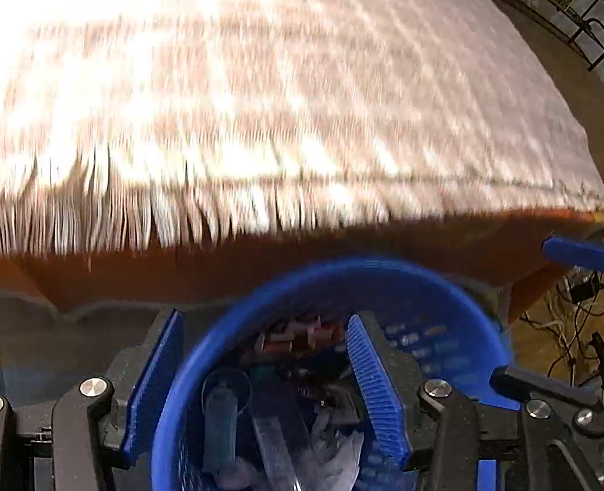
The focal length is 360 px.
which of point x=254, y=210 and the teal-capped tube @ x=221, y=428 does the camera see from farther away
The teal-capped tube @ x=221, y=428.
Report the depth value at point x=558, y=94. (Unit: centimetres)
About 38.3 centimetres.
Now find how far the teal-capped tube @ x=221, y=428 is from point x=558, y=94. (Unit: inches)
About 23.9 inches.
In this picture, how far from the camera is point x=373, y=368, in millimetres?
About 97 millimetres.
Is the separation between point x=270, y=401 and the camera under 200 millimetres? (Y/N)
N.
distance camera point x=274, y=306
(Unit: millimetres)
About 199 millimetres.
